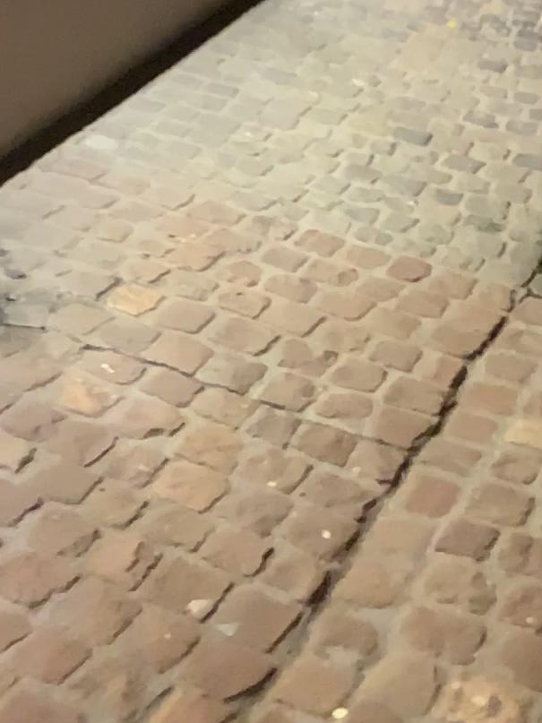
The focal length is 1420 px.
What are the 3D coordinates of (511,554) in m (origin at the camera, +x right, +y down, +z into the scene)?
(0.35, 0.28, 2.07)

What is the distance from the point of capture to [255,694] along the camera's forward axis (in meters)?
1.80

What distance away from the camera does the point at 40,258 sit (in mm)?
2698

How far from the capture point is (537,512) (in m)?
2.15

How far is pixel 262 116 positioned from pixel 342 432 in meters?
1.33

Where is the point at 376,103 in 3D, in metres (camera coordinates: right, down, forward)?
(0.27, -0.65, 3.56)

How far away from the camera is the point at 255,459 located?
222 centimetres

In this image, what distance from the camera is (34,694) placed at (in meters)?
1.77

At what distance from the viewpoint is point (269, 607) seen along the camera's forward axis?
6.36 ft

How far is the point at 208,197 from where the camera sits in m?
3.01

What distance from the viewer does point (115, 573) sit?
1967mm

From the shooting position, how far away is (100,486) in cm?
213

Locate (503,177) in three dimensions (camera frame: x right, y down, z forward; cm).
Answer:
(54, -42, 322)
